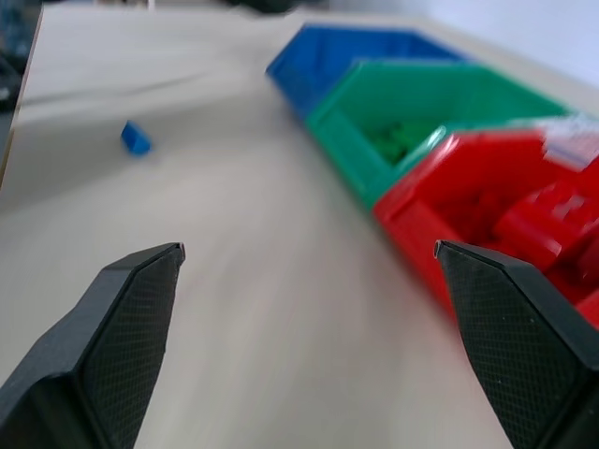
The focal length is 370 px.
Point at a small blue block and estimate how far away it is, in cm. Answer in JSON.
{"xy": [138, 144], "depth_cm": 28.7}
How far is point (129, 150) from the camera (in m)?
0.297
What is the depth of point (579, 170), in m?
0.259
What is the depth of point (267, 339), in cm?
18.5
